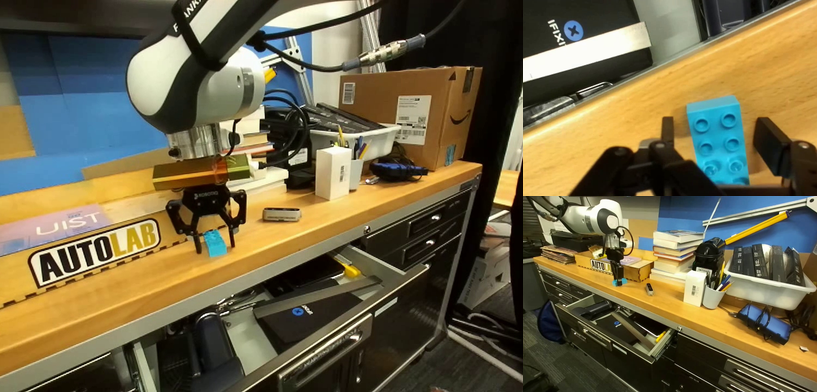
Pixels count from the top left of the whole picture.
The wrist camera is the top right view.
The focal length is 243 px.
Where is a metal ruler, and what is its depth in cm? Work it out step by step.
Position in the image: (572, 56)
Edge pixels: (549, 50), (556, 73)
Size in pixels = sqrt((556 - 549)^2 + (73 - 50)^2) = 24 px
Actual size: about 2.7 cm
Depth = focal length * actual size / size in pixels = 243 * 2.7 / 24 = 27.3 cm
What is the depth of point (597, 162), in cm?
10.8
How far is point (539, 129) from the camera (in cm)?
18.9
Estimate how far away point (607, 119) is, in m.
0.181
